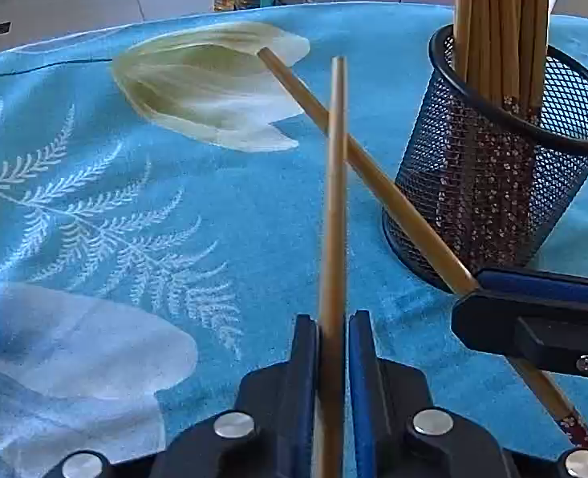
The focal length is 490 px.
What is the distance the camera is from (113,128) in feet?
0.842

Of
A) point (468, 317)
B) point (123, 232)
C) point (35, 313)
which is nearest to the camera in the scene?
point (468, 317)

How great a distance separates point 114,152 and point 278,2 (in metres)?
1.681

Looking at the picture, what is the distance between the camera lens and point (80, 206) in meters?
0.222

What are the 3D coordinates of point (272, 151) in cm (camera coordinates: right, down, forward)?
(-1.2, -4.7, 26.4)

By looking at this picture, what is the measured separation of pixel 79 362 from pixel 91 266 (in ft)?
0.151

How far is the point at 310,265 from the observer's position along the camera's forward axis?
8.68 inches

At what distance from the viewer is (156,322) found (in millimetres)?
192

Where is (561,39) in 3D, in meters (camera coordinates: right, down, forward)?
(0.274, -0.202, 0.423)

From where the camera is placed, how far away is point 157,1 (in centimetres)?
187.1

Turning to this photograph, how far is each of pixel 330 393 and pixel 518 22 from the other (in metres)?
0.179

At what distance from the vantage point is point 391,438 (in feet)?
0.260

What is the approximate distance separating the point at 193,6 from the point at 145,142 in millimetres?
1889

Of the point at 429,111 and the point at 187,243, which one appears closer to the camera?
the point at 429,111

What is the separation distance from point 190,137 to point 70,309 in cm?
11.8

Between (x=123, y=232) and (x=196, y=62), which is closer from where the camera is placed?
(x=123, y=232)

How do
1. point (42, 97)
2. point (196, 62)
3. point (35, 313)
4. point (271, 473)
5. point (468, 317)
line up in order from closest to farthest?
point (271, 473)
point (468, 317)
point (35, 313)
point (42, 97)
point (196, 62)

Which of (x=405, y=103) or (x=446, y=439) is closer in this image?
(x=446, y=439)

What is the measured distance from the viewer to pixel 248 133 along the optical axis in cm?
27.1

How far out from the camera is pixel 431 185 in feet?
0.664

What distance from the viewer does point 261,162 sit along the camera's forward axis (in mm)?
259

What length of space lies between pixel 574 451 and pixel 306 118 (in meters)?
0.245

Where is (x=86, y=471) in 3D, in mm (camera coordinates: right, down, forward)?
(-34, 38, 68)
